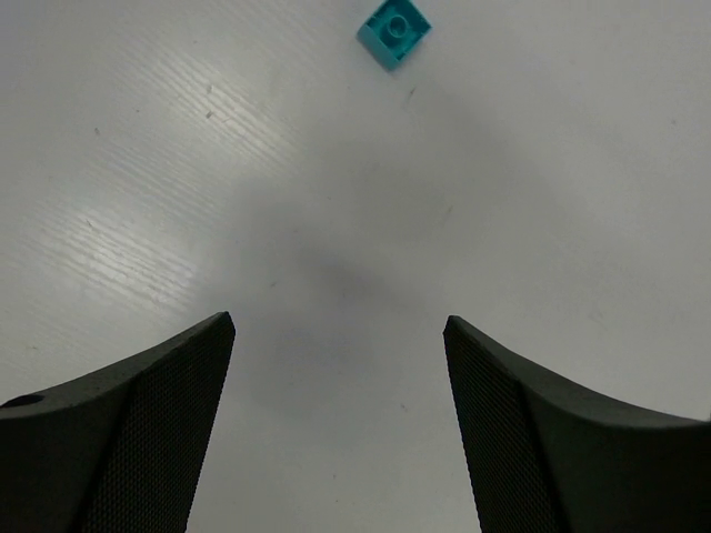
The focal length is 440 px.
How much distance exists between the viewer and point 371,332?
1.040 feet

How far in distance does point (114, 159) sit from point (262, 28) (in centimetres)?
11.9

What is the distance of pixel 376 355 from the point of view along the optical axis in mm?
322

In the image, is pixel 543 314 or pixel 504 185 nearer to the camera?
pixel 504 185

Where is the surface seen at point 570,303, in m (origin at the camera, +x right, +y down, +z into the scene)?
(0.176, 0.028, 0.352)

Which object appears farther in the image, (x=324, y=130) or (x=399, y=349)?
(x=399, y=349)

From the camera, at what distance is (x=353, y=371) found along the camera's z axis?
0.32m

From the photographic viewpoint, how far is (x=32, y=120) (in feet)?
0.80

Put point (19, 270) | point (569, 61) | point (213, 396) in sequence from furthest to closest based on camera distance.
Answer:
point (569, 61) > point (19, 270) > point (213, 396)

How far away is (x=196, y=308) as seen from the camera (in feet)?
0.94

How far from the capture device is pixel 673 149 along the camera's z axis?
0.34 meters

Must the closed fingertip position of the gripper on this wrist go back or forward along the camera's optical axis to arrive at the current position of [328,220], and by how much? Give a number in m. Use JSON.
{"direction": "forward", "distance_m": 0.144}

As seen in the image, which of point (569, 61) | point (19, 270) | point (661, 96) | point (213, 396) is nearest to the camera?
point (213, 396)

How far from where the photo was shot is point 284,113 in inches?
10.77

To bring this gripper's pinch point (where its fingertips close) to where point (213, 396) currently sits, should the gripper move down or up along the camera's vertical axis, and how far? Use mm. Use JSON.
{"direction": "down", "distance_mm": 21}

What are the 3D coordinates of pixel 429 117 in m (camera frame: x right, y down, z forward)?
(0.051, -0.103, 0.294)

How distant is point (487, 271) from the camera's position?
1.078 feet

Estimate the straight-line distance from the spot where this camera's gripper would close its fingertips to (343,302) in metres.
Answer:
0.16

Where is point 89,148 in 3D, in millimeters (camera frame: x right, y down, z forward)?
(-156, -71, 253)

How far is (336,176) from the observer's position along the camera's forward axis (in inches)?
11.36

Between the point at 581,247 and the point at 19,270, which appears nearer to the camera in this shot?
the point at 19,270

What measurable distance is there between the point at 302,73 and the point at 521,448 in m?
0.25

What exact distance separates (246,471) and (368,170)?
23.4cm

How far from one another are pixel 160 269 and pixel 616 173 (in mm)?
342

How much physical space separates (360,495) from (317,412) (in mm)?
85

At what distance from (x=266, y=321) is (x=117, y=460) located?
0.22 m

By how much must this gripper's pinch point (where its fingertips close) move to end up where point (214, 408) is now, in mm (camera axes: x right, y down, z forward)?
(-36, 24, -18)
